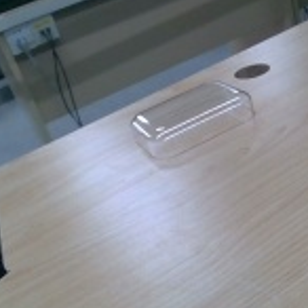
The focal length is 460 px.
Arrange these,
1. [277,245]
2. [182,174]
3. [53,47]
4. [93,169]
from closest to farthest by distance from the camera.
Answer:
[277,245] < [182,174] < [93,169] < [53,47]

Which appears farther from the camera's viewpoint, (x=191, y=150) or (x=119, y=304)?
(x=191, y=150)

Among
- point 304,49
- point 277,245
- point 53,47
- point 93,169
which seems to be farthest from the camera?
point 53,47

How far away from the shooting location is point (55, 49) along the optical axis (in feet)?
4.862

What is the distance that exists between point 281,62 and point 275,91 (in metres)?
0.092

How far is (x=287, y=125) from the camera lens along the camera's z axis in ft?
1.581

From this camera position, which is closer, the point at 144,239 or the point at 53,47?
the point at 144,239

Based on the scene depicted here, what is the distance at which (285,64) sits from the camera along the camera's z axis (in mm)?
623

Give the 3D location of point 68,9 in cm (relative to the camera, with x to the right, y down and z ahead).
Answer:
(-26.1, -44.4, 145.0)

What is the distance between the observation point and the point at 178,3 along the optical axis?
1.557 meters

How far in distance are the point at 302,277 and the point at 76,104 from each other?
4.396 ft

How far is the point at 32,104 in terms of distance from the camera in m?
1.522

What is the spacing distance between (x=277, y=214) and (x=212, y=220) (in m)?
0.056

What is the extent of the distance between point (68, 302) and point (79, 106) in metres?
1.261

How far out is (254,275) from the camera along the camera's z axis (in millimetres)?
317

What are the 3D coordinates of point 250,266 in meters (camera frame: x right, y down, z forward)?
(0.070, 0.082, 0.326)

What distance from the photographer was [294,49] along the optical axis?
0.659 meters

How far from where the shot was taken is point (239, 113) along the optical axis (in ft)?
1.752

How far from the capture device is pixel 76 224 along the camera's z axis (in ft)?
1.477

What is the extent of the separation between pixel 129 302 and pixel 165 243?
6.4cm

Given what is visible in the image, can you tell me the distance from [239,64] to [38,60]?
3.105 feet

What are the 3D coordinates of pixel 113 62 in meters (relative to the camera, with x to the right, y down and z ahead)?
(-0.134, -0.305, 1.556)

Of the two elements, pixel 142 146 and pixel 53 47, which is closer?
pixel 142 146
